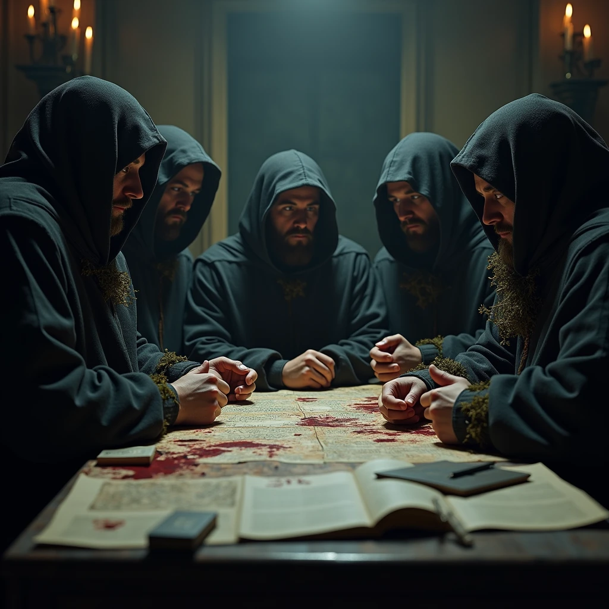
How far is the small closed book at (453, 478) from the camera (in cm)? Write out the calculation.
Endpoints: (376, 474), (528, 479)
Actual size ≈ 38.0 cm
Apparent size = sqrt((528 - 376)^2 + (479 - 474)^2) = 152 px
Focal length ≈ 670 px
Distance from the camera = focal length * actual size / apparent size = 670 * 38.0 / 152 = 167.5 cm
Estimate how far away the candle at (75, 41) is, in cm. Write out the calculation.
Endpoints: (76, 16), (73, 61)
Actual size ≈ 31.8 cm
Apparent size = sqrt((76 - 73)^2 + (61 - 16)^2) = 45 px
Distance from the camera = focal length * actual size / apparent size = 670 * 31.8 / 45 = 473.5 cm
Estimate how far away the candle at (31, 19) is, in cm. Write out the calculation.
Endpoints: (30, 5), (32, 34)
Actual size ≈ 22.3 cm
Apparent size = sqrt((32 - 30)^2 + (34 - 5)^2) = 29 px
Distance from the camera = focal length * actual size / apparent size = 670 * 22.3 / 29 = 515.2 cm
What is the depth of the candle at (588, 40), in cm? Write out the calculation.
Endpoints: (586, 24), (587, 61)
Actual size ≈ 29.2 cm
Apparent size = sqrt((587 - 586)^2 + (61 - 24)^2) = 37 px
Distance from the camera = focal length * actual size / apparent size = 670 * 29.2 / 37 = 528.8 cm
